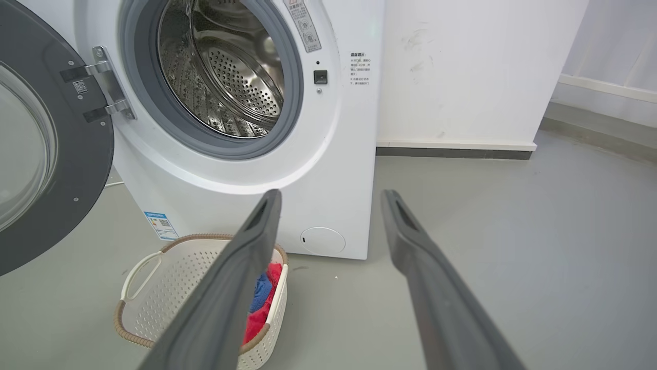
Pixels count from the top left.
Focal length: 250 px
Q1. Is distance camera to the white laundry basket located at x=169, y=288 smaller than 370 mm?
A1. No.

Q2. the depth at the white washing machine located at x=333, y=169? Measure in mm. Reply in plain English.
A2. Around 502 mm.

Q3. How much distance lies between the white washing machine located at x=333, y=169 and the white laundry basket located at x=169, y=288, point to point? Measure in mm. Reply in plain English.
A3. Somewhere around 462 mm.

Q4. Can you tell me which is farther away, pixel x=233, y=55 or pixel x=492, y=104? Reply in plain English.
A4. Pixel x=492, y=104 is the more distant one.

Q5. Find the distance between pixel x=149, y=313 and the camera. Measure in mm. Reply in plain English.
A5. Maybe 512 mm.

